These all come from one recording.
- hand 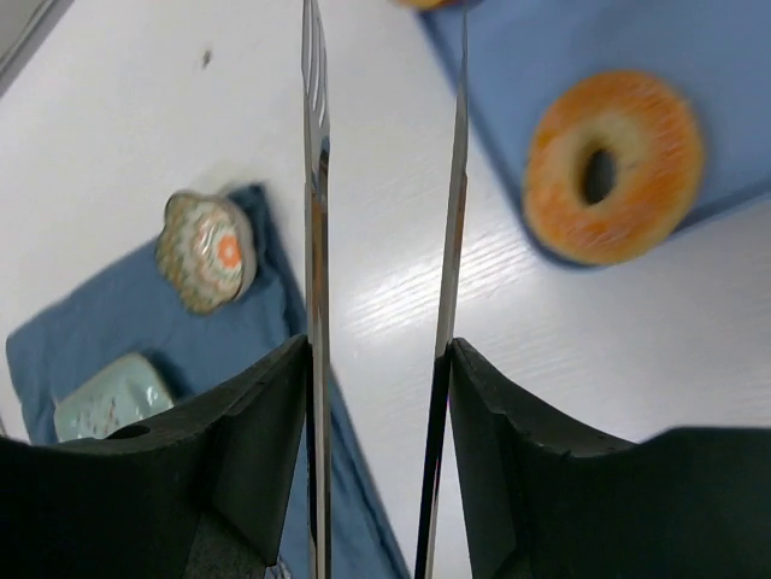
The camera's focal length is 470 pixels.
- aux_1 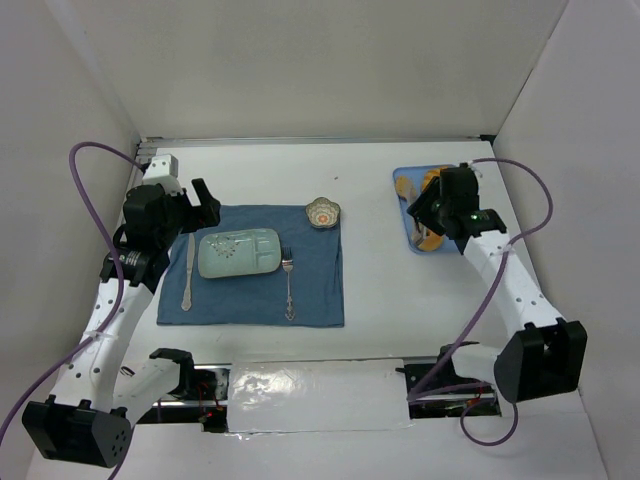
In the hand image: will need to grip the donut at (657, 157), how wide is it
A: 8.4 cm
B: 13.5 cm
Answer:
A: 8.4 cm
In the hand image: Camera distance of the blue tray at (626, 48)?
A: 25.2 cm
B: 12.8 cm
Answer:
A: 25.2 cm
